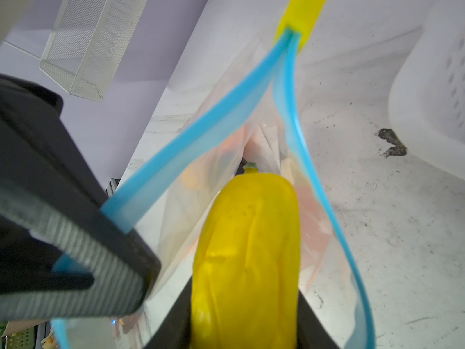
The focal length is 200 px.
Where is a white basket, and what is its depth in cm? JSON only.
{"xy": [455, 91], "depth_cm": 12.7}
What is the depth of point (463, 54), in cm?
11.4
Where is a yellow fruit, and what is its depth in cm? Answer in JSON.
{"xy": [246, 265], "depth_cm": 6.7}
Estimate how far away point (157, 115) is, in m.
0.534
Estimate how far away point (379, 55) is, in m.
0.217
